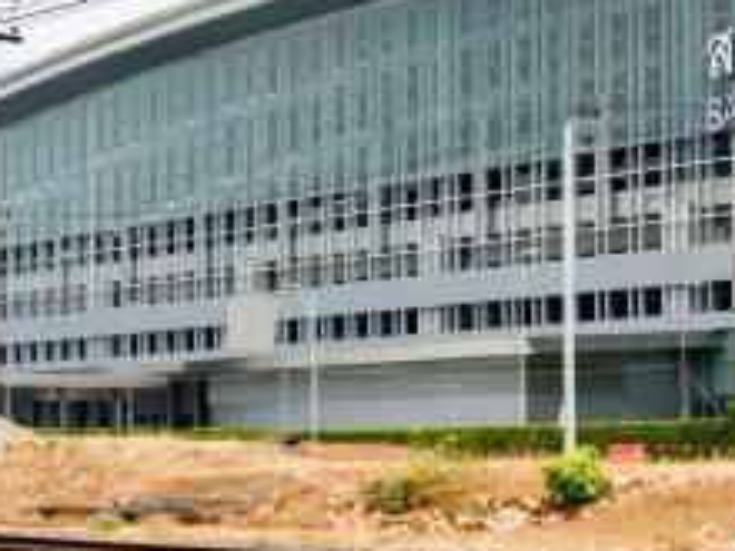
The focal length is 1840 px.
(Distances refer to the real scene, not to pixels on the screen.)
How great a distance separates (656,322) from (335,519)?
154 ft

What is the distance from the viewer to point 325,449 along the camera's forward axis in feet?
163

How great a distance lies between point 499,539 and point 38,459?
17.7 meters

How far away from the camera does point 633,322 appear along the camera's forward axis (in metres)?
77.3

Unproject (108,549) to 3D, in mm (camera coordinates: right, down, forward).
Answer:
(-2957, 3142, 21197)

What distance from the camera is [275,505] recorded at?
32.2 meters

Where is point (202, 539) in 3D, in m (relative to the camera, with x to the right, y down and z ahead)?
(-2.28, 3.65, 25.50)

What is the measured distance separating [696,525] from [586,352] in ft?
148

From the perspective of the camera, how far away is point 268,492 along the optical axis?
3373cm

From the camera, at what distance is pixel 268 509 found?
31.9 m

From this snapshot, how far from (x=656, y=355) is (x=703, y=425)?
87.2ft

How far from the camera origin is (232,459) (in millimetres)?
42314

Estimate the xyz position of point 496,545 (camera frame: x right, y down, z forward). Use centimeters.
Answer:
(177, 373, 2520)

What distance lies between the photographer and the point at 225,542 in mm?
24734

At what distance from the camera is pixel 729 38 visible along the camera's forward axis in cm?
7909

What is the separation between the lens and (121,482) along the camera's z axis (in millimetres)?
38498
